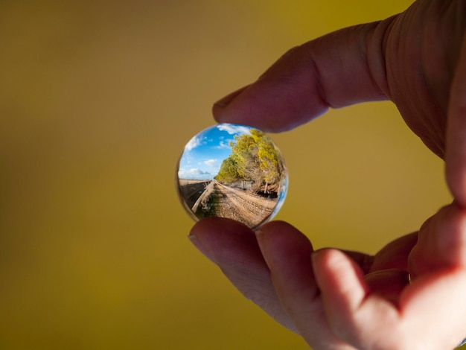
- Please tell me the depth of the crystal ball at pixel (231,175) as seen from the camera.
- 22.5 cm
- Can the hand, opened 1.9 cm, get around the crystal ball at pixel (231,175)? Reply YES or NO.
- NO
